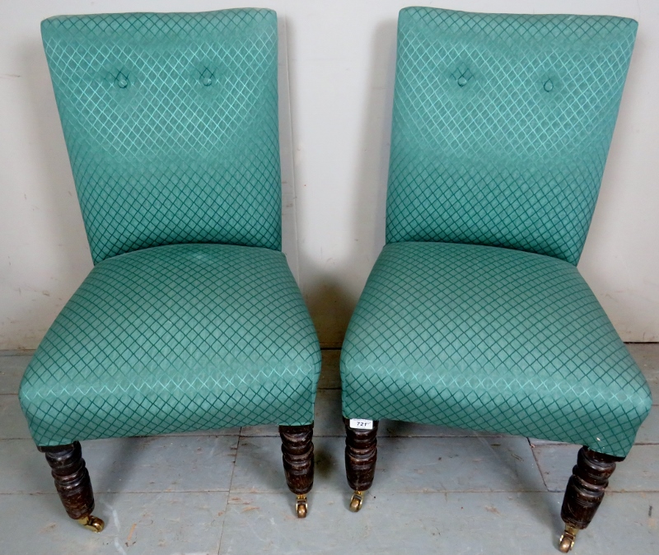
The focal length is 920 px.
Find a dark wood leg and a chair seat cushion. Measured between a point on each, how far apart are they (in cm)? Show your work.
Dark wood leg: at (585, 492), depth ≈ 153.4 cm
Chair seat cushion: at (489, 348), depth ≈ 146.8 cm
Offset in the image plane ≈ 29.8 cm
Depth offset = 153.4 − 146.8 = 6.6 cm
Distance = √(offset in the image plane² + depth offset²) = √(29.8² + 6.6²) = 30.5 cm
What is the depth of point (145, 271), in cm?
159.5
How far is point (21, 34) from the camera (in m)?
1.719
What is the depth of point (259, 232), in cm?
172.2
